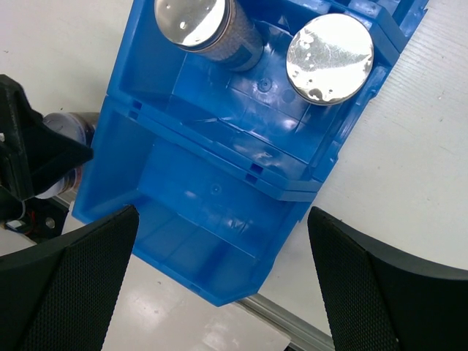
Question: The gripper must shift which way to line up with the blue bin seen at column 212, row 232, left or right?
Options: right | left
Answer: left

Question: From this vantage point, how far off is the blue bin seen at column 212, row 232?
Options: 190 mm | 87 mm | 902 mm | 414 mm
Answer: 414 mm

